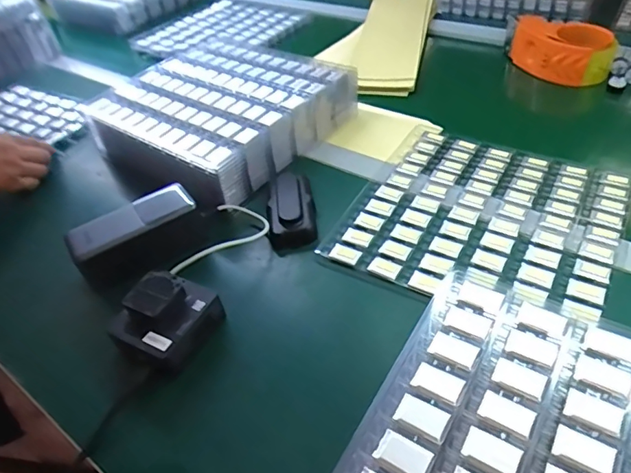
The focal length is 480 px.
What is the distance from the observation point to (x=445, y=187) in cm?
54.2

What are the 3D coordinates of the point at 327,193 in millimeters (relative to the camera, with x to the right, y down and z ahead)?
(13, -49, 542)

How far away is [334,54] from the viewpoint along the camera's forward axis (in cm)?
82.0

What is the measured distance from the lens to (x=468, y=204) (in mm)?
515

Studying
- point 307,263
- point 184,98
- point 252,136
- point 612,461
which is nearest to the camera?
point 612,461

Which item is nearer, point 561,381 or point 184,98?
point 561,381

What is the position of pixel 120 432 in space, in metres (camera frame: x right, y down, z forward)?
(-0.152, 0.153, 0.372)

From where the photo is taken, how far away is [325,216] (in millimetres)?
519

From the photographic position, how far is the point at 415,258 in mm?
469

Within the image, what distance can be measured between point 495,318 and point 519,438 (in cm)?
8.3

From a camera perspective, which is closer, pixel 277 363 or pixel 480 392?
pixel 480 392

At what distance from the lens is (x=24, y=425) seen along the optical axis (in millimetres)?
715

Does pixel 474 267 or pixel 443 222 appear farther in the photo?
pixel 443 222

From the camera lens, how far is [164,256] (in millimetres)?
523

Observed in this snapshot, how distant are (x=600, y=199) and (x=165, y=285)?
0.447 meters

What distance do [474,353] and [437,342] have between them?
2.5 centimetres

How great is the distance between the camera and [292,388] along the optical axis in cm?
41.4

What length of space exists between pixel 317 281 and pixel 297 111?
0.227 meters

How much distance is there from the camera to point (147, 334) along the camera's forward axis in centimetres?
39.8

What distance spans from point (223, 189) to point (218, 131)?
0.078 m

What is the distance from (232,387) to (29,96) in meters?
0.673

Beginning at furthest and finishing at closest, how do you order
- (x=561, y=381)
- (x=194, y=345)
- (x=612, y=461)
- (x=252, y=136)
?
(x=252, y=136) → (x=194, y=345) → (x=561, y=381) → (x=612, y=461)

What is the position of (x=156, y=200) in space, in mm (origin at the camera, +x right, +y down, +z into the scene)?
(-169, -38, 504)
